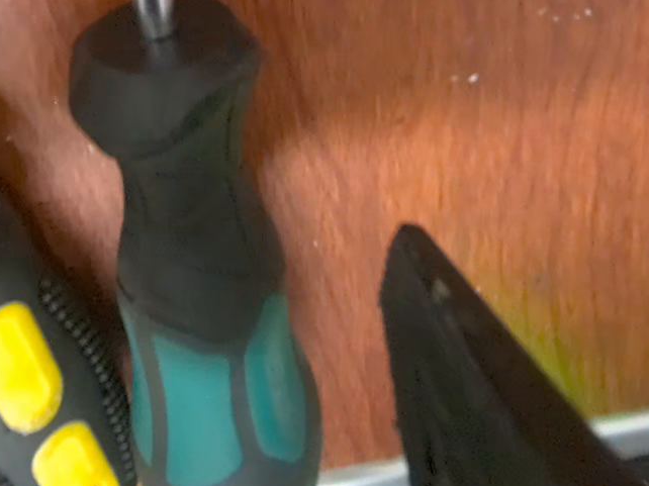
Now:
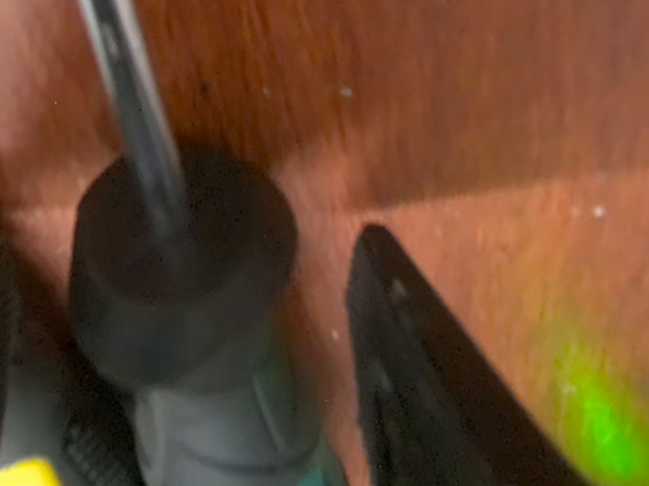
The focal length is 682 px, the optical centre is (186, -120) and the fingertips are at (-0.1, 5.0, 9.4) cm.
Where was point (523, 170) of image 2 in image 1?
[407, 35]
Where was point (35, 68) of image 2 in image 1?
out of view
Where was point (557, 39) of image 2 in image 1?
out of view
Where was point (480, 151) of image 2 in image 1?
[370, 17]
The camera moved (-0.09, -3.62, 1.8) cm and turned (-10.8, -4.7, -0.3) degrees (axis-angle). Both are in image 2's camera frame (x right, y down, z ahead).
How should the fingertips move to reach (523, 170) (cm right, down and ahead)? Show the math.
Same point in image 1: (407, 35)
Lens distortion: small
Without the rotation = (407, 35) rotated by (10.8, 4.7, 0.3) degrees = (464, -92)
Shift in y = -92 - 170 = -262 px
Pixels from centre = -92 - (-120) = 28 px
Depth = (focal length · move down - pixels from centre · move ahead) / shift = (682 · (-3.62) - 28 · 1.8) / (-262) = (-2468.84 - 50.4) / (-262) = -2519.24 / (-262) = 9.6 cm
Right of the camera ≈ 4.8 cm
Down from the camera ≈ 3.8 cm
Offset = (right, down, depth) - fingertips = (4.8, 3.8, 9.6) - (-0.1, 5.0, 9.4) = (4.9, -1.2, 0.2) cm
Is that point where the fingertips would close? maybe
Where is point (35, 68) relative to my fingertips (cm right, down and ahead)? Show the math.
Same point in image 1: out of view, so can't triangulate
Depth ≈ 9.0 cm
Right of the camera ≈ -2.0 cm
Down from the camera ≈ 2.3 cm
Offset = (right, down, depth) - fingertips = (-2.0, 2.3, 9.0) - (-0.1, 5.0, 9.4) = (-1.9, -2.7, -0.4) cm
Is that point where the fingertips would close? no
